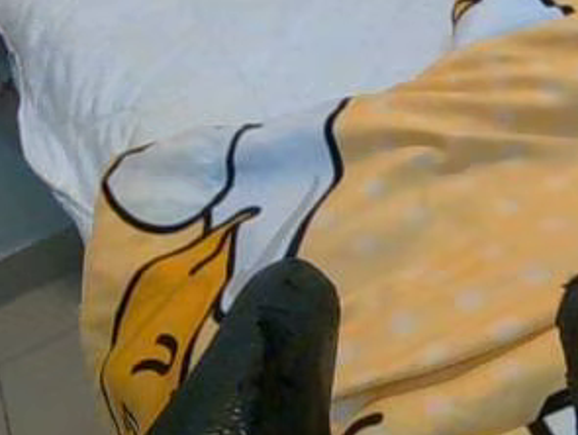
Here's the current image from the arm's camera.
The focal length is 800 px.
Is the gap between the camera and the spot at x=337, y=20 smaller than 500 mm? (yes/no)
no
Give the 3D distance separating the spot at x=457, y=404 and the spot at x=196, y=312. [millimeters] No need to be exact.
161
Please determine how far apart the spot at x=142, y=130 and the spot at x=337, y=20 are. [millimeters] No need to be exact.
185
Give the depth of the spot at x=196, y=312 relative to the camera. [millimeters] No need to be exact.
388
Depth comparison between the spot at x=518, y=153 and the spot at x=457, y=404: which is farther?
spot at x=518, y=153
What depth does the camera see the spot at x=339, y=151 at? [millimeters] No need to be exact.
400
